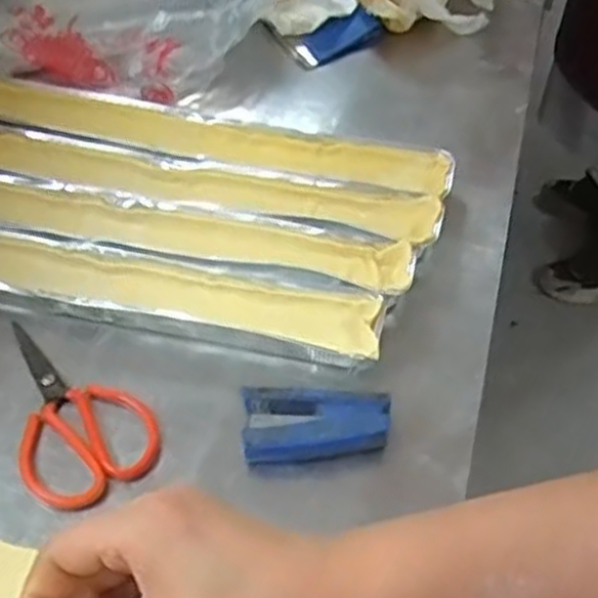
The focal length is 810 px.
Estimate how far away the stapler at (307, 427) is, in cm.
64.1
